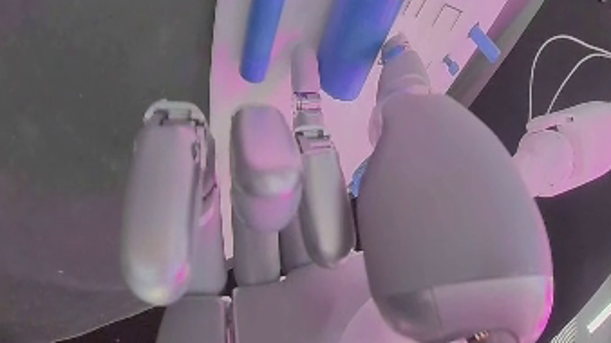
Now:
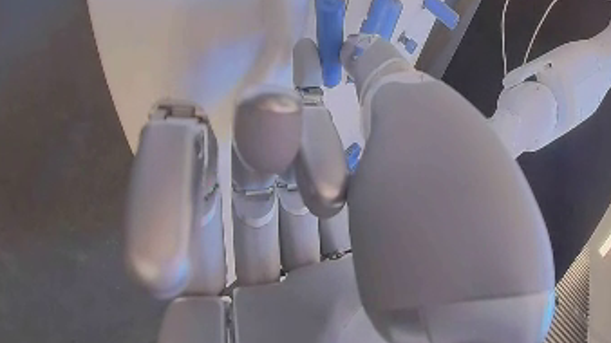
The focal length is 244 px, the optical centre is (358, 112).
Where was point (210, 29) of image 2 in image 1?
out of view
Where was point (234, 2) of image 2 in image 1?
out of view
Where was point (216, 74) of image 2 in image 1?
[310, 24]
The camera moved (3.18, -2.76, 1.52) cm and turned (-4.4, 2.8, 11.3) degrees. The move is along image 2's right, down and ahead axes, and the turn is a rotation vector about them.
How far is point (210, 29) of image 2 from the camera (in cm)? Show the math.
Match in image 1: out of view, so can't triangulate
Depth by eye ≈ 9.8 cm
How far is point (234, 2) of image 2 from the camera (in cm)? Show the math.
Match in image 1: out of view, so can't triangulate
Depth by eye ≈ 10.1 cm
